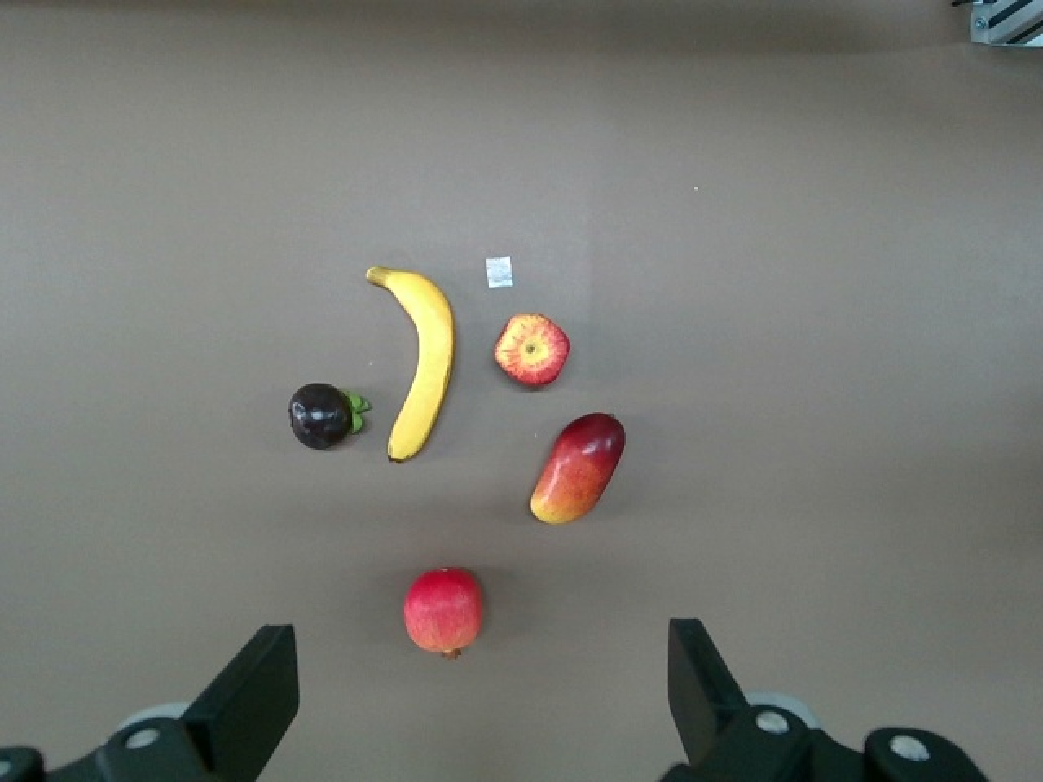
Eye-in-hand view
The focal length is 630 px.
The width of the apple @ (x=530, y=351) is sixty-four millimetres.
The Euclidean distance from the small white scrap @ (x=497, y=267) to the banana @ (x=418, y=294) measures eighty-seven millimetres.
The estimated depth of the small white scrap @ (x=497, y=267) from the camera is six hundred thirty-four millimetres.
